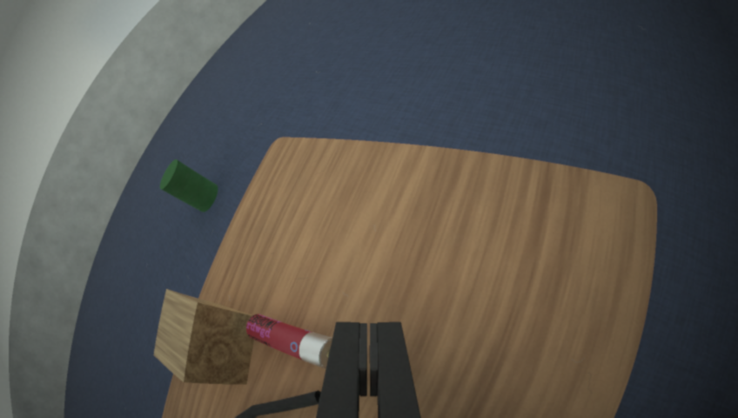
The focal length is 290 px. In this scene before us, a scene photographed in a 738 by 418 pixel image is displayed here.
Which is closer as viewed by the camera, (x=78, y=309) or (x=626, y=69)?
(x=626, y=69)

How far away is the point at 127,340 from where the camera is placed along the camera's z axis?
8.91 inches

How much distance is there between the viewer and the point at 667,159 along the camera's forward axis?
0.266 feet

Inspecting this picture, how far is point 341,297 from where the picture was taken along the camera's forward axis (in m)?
0.132

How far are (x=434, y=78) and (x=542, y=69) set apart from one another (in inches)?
2.65

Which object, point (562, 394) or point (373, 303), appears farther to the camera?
point (373, 303)

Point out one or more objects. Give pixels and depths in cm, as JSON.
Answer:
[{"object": "cube", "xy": [203, 340], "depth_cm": 11.6}, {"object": "battery", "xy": [290, 340], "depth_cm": 11.8}, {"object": "cylinder", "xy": [189, 186], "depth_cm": 20.5}]

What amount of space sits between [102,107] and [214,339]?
0.597 meters

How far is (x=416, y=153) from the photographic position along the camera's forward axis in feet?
0.482

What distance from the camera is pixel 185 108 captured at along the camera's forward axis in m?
0.430

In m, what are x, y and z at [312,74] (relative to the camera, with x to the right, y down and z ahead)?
(-0.050, -0.121, 0.239)

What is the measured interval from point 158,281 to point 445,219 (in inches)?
10.65

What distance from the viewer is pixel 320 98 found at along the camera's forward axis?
8.40 inches

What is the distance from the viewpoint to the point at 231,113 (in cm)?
29.2

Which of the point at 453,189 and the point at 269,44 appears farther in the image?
the point at 269,44

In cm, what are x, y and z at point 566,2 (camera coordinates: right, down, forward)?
(14.9, -15.6, 14.3)

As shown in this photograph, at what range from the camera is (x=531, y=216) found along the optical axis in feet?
0.349

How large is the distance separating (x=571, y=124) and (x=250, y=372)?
213mm
